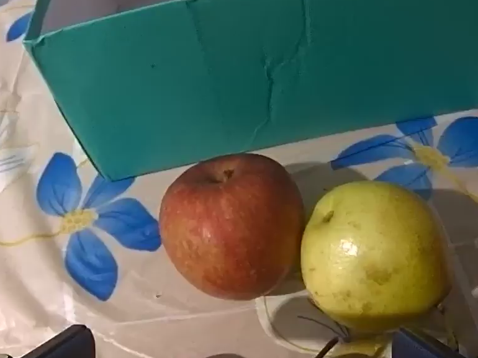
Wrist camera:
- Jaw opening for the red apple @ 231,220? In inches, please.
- 2.4 in
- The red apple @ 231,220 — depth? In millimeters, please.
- 179 mm
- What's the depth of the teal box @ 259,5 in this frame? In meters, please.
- 0.183 m
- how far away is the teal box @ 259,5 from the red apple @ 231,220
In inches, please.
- 3.6 in
